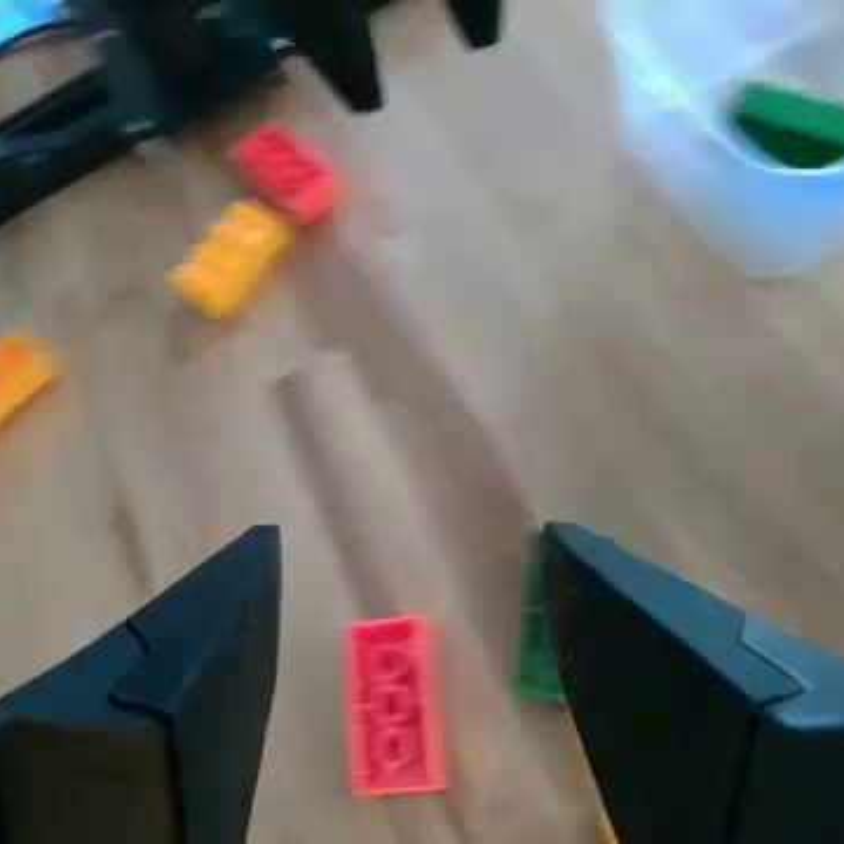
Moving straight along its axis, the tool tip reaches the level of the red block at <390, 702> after 147mm.
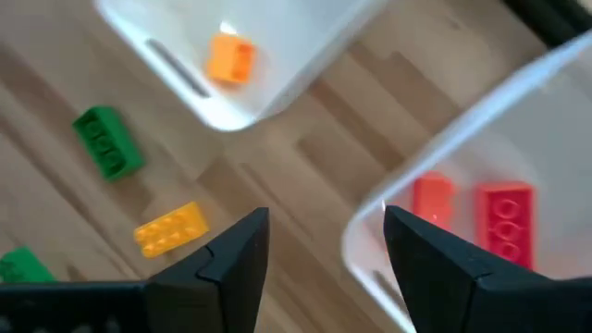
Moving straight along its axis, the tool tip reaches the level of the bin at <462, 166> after 122mm.
